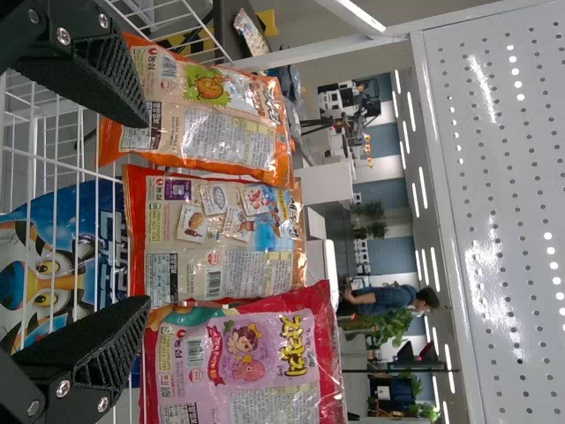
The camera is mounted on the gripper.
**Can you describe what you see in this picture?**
Your black gripper fingers are in front of colorful snack bags by a white wire rack, with a white perforated panel and a room with a person in the background, all seen turned sideways.

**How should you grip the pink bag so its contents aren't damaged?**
Gently, without crushing it

**Depth to the brown-orange bag at column 216, row 233, please. In m, please.**
Roughly 0.398 m.

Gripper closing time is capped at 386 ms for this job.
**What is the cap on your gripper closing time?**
386 ms

**Need the closer of the point at column 169, row 292 and the point at column 322, row 74 to the camera.**
The point at column 169, row 292.

**Compare the depth of the point at column 531, row 329 and the point at column 79, row 207; which is closer to the camera?**
The point at column 531, row 329.

**Work out how far the point at column 169, row 292 is from the brown-orange bag at column 216, row 233. In m, please.**
Roughly 0.082 m.

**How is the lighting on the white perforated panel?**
Bright, with shiny reflections

